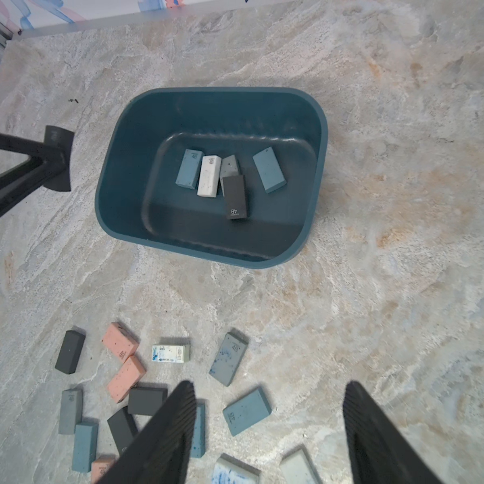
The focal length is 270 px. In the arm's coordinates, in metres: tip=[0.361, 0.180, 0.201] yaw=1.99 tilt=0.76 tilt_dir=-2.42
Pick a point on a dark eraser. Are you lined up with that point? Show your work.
Dark eraser: pixel (72, 345)
Where the gripper would land if lowered straight down: (324, 346)
Error right in the picture ≈ -0.309 m
Error up in the picture ≈ -0.009 m
Picture right, in the arm's axes = (cos(yaw), sin(yaw)) = (cos(1.99), sin(1.99)) = (-0.407, 0.913)
Picture up, in the arm's axes = (-sin(yaw), cos(yaw)) = (-0.913, -0.407)
Move = error right * picture right + error up * picture up = -0.309 * (-0.407, 0.913) + (-0.009) * (-0.913, -0.407) = (0.134, -0.278) m
Goal = tip + move = (0.361, 0.180) + (0.134, -0.278) = (0.495, -0.098) m
Length of the move = sqrt(0.134^2 + (-0.278)^2) = 0.309 m
Lined up (within 0.02 m)? 0.309 >= 0.02, so no
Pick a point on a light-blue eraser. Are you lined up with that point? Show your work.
Light-blue eraser: pixel (265, 162)
Where the gripper would land if lowered straight down: (324, 346)
Error right in the picture ≈ -0.057 m
Error up in the picture ≈ 0.184 m
Picture right, in the arm's axes = (cos(yaw), sin(yaw)) = (cos(1.99), sin(1.99)) = (-0.407, 0.913)
Picture up, in the arm's axes = (-sin(yaw), cos(yaw)) = (-0.913, -0.407)
Move = error right * picture right + error up * picture up = -0.057 * (-0.407, 0.913) + 0.184 * (-0.913, -0.407) = (-0.145, -0.127) m
Goal = tip + move = (0.361, 0.180) + (-0.145, -0.127) = (0.216, 0.053) m
Length of the move = sqrt((-0.145)^2 + (-0.127)^2) = 0.193 m
Lined up (within 0.02 m)? 0.193 >= 0.02, so no
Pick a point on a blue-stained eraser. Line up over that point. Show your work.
Blue-stained eraser: pixel (249, 409)
Where the gripper would land if lowered straight down: (324, 346)
Error right in the picture ≈ -0.073 m
Error up in the picture ≈ -0.056 m
Picture right, in the arm's axes = (cos(yaw), sin(yaw)) = (cos(1.99), sin(1.99)) = (-0.407, 0.913)
Picture up, in the arm's axes = (-sin(yaw), cos(yaw)) = (-0.913, -0.407)
Move = error right * picture right + error up * picture up = -0.073 * (-0.407, 0.913) + (-0.056) * (-0.913, -0.407) = (0.081, -0.044) m
Goal = tip + move = (0.361, 0.180) + (0.081, -0.044) = (0.442, 0.136) m
Length of the move = sqrt(0.081^2 + (-0.044)^2) = 0.092 m
Lined up before the move (within 0.02 m)? 0.092 >= 0.02, so no
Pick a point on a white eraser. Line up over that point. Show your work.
White eraser: pixel (212, 162)
Where the gripper would land if lowered straight down: (324, 346)
Error right in the picture ≈ -0.120 m
Error up in the picture ≈ 0.189 m
Picture right, in the arm's axes = (cos(yaw), sin(yaw)) = (cos(1.99), sin(1.99)) = (-0.407, 0.913)
Picture up, in the arm's axes = (-sin(yaw), cos(yaw)) = (-0.913, -0.407)
Move = error right * picture right + error up * picture up = -0.120 * (-0.407, 0.913) + 0.189 * (-0.913, -0.407) = (-0.124, -0.186) m
Goal = tip + move = (0.361, 0.180) + (-0.124, -0.186) = (0.237, -0.006) m
Length of the move = sqrt((-0.124)^2 + (-0.186)^2) = 0.224 m
Lined up before the move (within 0.02 m)? 0.224 >= 0.02, so no
